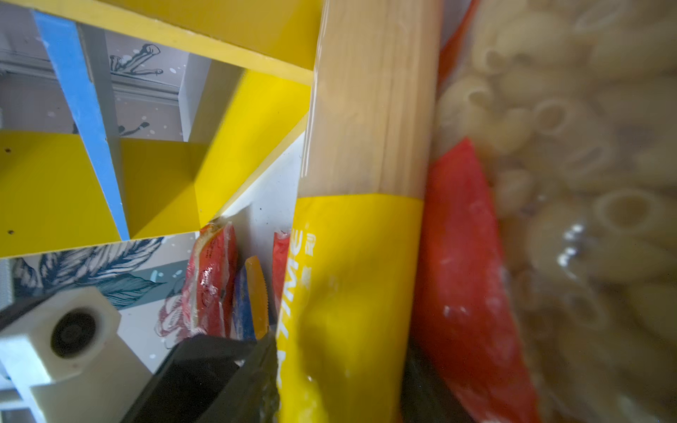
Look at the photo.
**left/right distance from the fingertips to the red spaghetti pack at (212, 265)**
left 0.164 meters

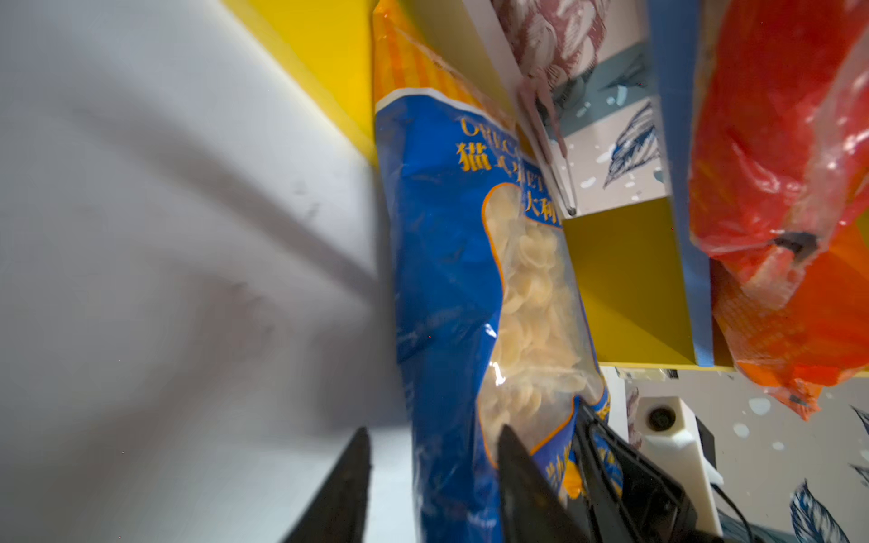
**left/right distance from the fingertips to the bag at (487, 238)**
right 0.025 meters

